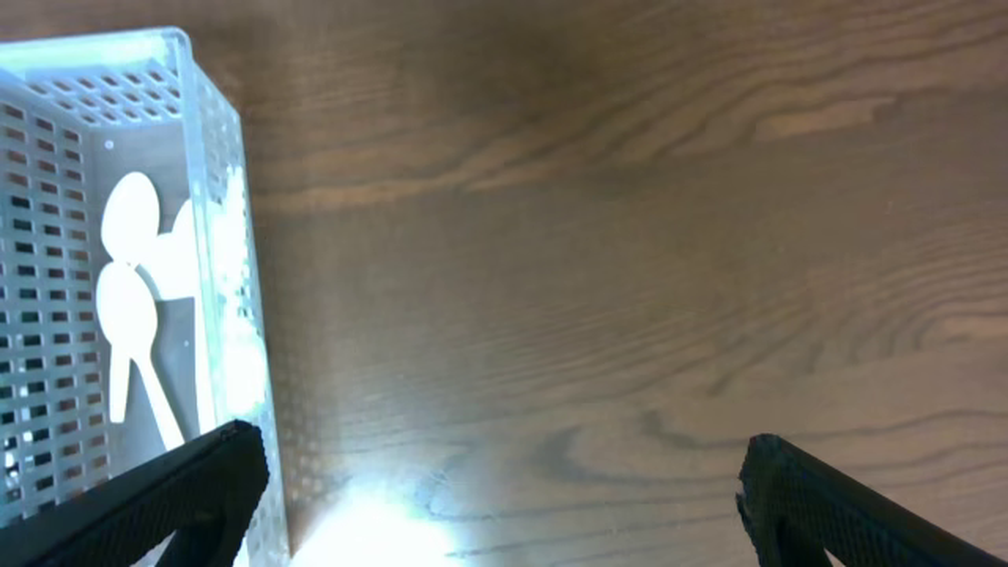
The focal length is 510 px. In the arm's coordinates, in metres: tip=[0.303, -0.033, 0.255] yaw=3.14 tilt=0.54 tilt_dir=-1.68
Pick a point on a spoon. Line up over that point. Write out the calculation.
Spoon: pixel (128, 314)
Spot straight below the gripper: (475, 371)
Offset right in the image: about -0.233 m
Offset up in the image: about 0.039 m
Image right, in the arm's axes = (cos(yaw), sin(yaw)) = (cos(3.14), sin(3.14)) = (-1.000, 0.002)
Image up, in the arm's axes = (-sin(yaw), cos(yaw)) = (-0.002, -1.000)
Move = offset right * image right + offset up * image up = -0.233 * (-1.000, 0.002) + 0.039 * (-0.002, -1.000) = (0.233, -0.039) m
Goal = tip + move = (0.303, -0.033) + (0.233, -0.039) = (0.536, -0.072) m
Length of the move = sqrt(0.233^2 + (-0.039)^2) = 0.236 m
Already lined up (within 0.02 m)? 0.236 >= 0.02, so no
